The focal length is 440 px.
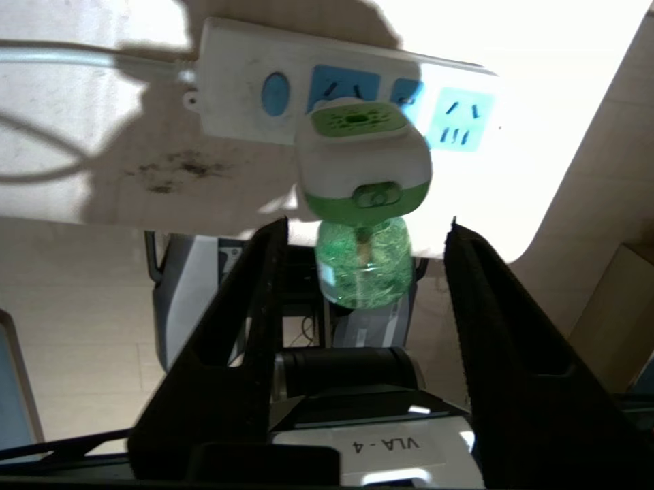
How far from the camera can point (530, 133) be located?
11.42 inches

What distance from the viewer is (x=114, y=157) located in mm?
253

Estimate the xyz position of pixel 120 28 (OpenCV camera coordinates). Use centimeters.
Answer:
(-10.3, -10.9, 22.3)

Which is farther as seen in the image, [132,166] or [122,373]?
[122,373]

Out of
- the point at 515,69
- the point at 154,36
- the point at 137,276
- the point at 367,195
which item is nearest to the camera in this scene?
the point at 367,195

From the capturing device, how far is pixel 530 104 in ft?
0.921

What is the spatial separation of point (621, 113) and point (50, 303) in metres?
1.497

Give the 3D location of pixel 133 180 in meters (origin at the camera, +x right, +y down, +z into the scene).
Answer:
(-0.114, -0.038, 0.263)

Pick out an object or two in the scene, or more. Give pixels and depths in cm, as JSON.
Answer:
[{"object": "power strip", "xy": [236, 92], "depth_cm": 22.3}]

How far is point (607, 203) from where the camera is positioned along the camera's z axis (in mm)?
1167

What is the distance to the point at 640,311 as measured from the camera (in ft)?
3.867

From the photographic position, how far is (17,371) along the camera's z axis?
1.232m

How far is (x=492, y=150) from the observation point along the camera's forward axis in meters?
0.294

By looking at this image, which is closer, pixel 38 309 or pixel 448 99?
pixel 448 99

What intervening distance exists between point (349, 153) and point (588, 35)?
209 mm

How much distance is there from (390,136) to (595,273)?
53.48 inches

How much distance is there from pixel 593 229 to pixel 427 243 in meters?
1.108

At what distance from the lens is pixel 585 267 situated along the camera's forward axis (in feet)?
4.152
